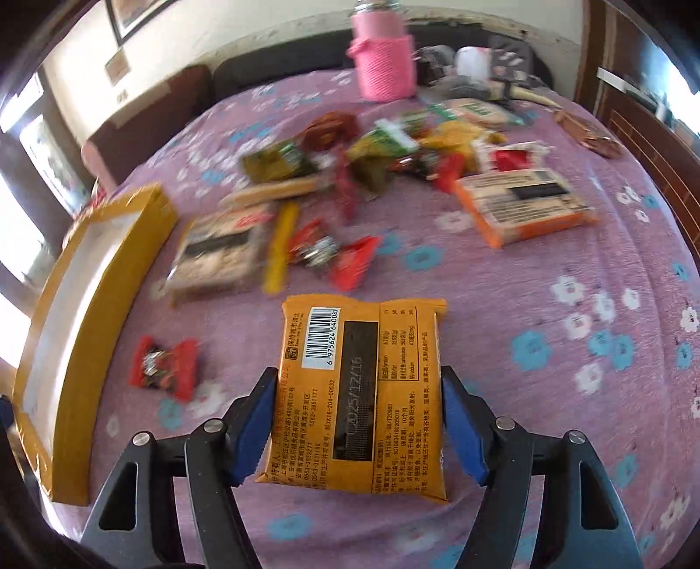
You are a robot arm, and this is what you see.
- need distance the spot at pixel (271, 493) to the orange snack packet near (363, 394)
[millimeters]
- 73 millimeters or so.
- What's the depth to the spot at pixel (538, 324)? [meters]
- Close to 0.129 meters.
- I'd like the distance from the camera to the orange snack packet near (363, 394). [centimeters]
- 10.2 centimeters, roughly.
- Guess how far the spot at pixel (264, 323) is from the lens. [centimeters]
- It's about 15.3 centimeters away.
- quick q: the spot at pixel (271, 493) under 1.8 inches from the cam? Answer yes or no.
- No
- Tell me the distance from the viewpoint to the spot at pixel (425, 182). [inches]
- That's 7.9 inches.
